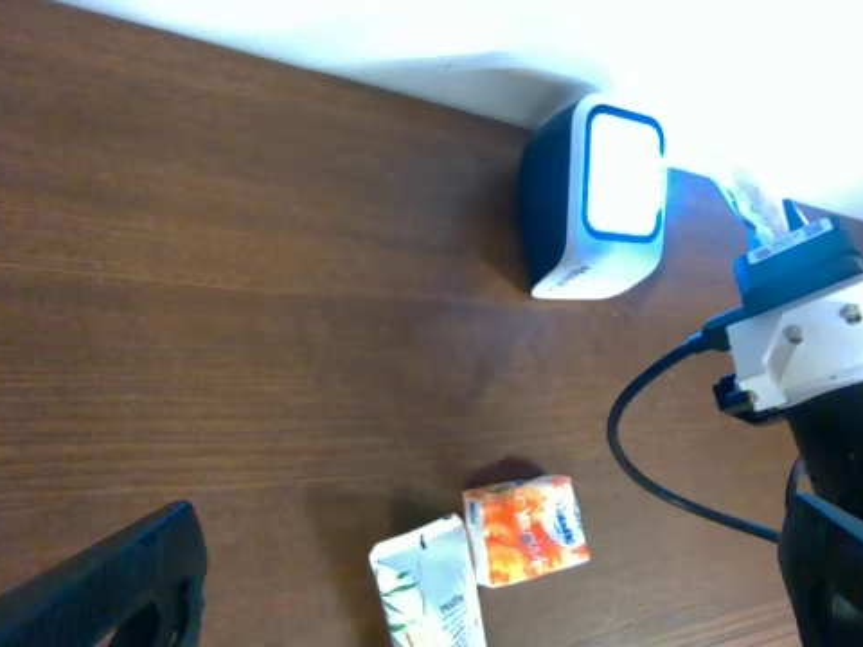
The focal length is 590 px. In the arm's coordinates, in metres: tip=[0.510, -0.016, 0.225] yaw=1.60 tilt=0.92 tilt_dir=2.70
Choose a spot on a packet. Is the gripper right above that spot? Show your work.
Packet: at (419, 563)
Where the gripper would land: (245, 523)
Gap right in the picture ≈ 0.081 m
Gap up in the picture ≈ -0.018 m
Picture right, in the arm's axes = (cos(yaw), sin(yaw)) = (cos(1.60), sin(1.60)) = (-0.029, 1.000)
Picture up, in the arm's axes = (-sin(yaw), cos(yaw)) = (-1.000, -0.029)
Move = gap right · picture right + gap up · picture up = 0.081 · (-0.029, 1.000) + (-0.018) · (-1.000, -0.029) = (0.016, 0.082) m
Target = tip + move = (0.510, -0.016) + (0.016, 0.082) = (0.526, 0.066) m
Length of the move = √(0.016² + 0.082²) = 0.084 m
Lined up (within 0.02 m)? 0.084 ≥ 0.02, so no
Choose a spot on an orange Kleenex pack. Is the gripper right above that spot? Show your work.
Orange Kleenex pack: at (524, 520)
Where the gripper would land: (245, 523)
Gap right in the picture ≈ 0.150 m
Gap up in the picture ≈ 0.004 m
Picture right, in the arm's axes = (cos(yaw), sin(yaw)) = (cos(1.60), sin(1.60)) = (-0.029, 1.000)
Picture up, in the arm's axes = (-sin(yaw), cos(yaw)) = (-1.000, -0.029)
Move = gap right · picture right + gap up · picture up = 0.150 · (-0.029, 1.000) + 0.004 · (-1.000, -0.029) = (-0.008, 0.150) m
Target = tip + move = (0.510, -0.016) + (-0.008, 0.150) = (0.502, 0.134) m
Length of the move = √((-0.008)² + 0.150²) = 0.150 m
Lined up (within 0.02 m)? 0.150 ≥ 0.02, so no
